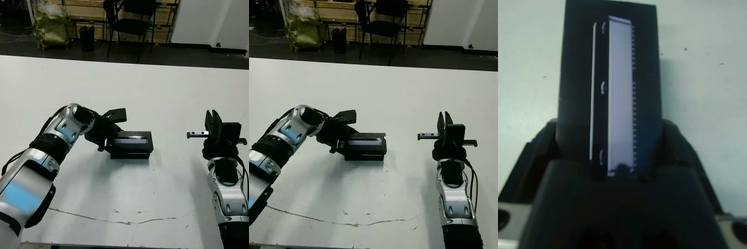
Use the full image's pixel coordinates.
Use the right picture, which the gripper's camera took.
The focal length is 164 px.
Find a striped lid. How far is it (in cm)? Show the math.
Position in the image: (619, 88)
Edge pixels: (591, 96), (636, 96)
Size in the image = 636 - 591 = 45 px
Physical size: about 2.4 cm
Distance from the camera = focal length * physical size / size in the image = 164 * 2.4 / 45 = 8.7 cm
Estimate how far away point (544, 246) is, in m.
0.04
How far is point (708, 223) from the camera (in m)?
0.04
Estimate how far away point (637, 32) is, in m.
0.09
